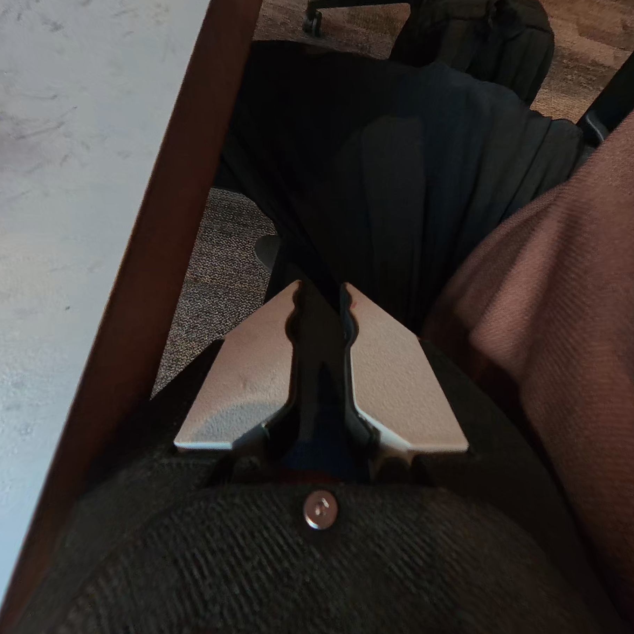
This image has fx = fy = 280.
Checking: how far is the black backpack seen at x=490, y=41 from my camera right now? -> It's 44.7 cm away.
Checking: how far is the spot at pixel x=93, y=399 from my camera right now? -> It's 6.2 cm away.
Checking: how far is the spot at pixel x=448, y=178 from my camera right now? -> It's 18.3 cm away.
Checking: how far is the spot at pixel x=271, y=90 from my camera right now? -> It's 19.0 cm away.
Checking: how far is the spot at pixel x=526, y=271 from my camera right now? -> It's 9.1 cm away.
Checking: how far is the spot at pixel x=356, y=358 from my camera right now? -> It's 8.9 cm away.
